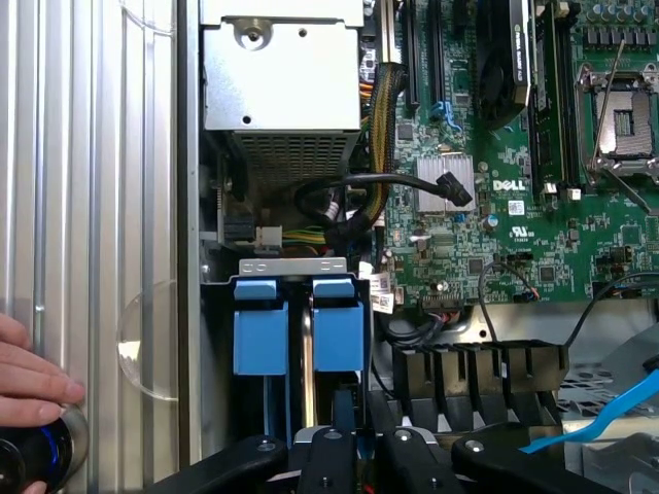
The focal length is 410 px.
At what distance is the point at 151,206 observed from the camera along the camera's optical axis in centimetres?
32.6

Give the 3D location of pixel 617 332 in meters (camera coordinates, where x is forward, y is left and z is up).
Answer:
(0.340, -0.245, -0.069)

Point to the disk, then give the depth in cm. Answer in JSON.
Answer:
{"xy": [338, 342], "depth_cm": 16.9}

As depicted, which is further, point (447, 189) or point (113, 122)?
point (113, 122)

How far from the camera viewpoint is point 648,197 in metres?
0.33

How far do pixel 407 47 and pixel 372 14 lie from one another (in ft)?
0.12

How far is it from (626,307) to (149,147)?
0.42 m

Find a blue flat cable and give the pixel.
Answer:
(608, 417)

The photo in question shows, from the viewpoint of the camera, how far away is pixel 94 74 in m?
0.33

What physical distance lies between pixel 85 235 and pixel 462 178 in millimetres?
300

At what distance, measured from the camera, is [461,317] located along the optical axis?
329mm

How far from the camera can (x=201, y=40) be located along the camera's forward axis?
16.2 centimetres

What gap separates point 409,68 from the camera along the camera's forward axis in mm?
319

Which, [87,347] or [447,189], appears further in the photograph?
[87,347]

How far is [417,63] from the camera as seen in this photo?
320 millimetres

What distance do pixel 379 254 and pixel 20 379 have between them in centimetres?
24.8

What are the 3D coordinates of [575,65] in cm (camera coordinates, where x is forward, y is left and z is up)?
(33.2, -20.4, 15.5)

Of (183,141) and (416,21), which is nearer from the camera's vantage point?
(183,141)

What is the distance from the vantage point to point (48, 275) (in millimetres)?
316
